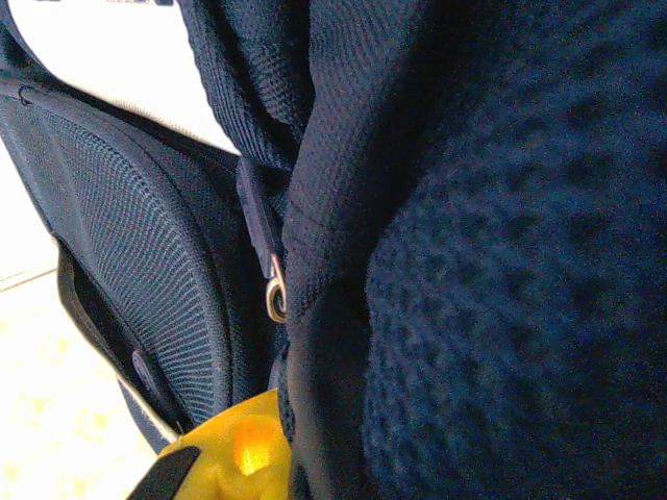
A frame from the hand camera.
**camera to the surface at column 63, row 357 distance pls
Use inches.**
26.5 inches

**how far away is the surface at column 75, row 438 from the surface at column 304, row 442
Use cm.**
75.7 centimetres

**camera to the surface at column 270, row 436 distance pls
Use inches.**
2.8 inches

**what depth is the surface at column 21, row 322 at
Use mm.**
670 millimetres

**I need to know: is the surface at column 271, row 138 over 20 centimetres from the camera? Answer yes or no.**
no

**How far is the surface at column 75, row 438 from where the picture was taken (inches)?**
25.1 inches

